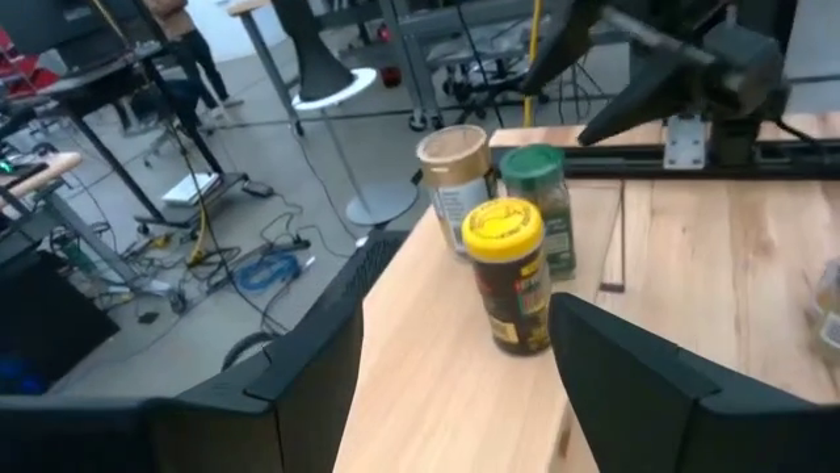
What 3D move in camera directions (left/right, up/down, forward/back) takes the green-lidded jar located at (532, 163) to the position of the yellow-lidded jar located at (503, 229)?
left: 30 mm / down: 47 mm / back: 49 mm
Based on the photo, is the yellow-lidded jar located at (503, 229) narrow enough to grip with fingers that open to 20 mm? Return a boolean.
false
